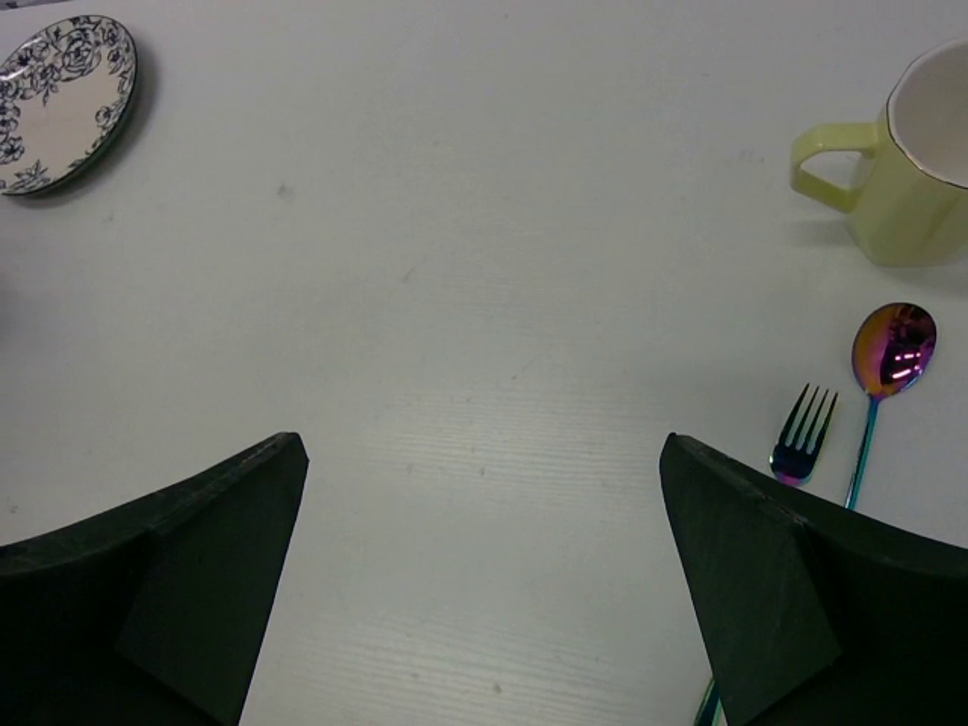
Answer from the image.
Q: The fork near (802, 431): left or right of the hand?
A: It's right for the fork near (802, 431).
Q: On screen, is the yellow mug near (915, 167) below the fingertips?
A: No.
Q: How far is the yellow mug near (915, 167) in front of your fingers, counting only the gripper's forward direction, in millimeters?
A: Around 161 millimeters to go.
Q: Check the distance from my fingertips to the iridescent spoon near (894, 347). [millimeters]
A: 293 millimeters.
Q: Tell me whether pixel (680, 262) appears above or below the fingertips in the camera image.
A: In the camera image, pixel (680, 262) is above the fingertips.
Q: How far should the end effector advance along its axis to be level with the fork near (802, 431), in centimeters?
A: 11.6 centimeters from the fingertips.
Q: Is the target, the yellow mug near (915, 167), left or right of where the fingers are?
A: Right, that's it.
